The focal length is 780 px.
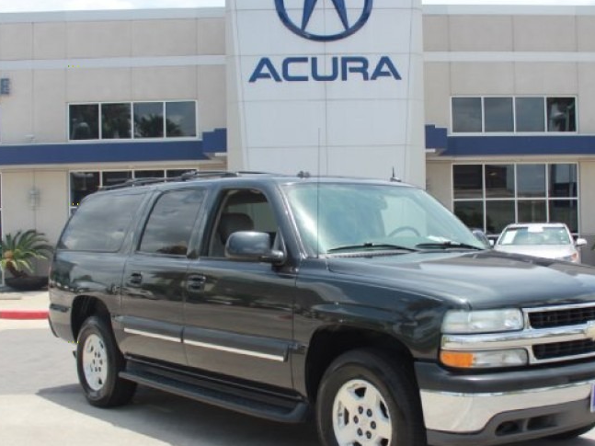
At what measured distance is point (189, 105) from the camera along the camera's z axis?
23337 millimetres

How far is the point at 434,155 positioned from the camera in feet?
71.7

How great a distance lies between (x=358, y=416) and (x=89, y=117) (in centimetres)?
2056

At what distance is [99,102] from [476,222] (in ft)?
38.3

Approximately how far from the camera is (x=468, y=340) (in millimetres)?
4029

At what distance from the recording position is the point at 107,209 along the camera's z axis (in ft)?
24.3

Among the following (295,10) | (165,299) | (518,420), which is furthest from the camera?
(295,10)

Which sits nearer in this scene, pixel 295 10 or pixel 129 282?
pixel 129 282

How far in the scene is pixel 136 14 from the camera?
23366 millimetres

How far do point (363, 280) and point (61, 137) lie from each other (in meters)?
20.4

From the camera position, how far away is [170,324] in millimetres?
6011

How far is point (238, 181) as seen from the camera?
581cm

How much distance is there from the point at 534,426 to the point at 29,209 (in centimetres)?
2118

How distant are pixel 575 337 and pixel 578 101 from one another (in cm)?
2011

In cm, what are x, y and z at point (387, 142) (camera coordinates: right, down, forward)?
(231, -205, 1985)

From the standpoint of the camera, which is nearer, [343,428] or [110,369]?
[343,428]

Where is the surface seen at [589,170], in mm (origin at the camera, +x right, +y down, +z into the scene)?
(8632, -1558, 22495)

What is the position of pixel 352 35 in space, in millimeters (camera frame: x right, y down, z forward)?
(1415, -4795, 19882)

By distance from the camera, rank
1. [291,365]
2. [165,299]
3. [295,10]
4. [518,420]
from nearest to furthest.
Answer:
[518,420], [291,365], [165,299], [295,10]

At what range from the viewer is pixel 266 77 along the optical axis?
20077 millimetres

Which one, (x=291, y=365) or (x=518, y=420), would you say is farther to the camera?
(x=291, y=365)

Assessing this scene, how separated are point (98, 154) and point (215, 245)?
16.9 meters

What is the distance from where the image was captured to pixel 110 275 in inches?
269
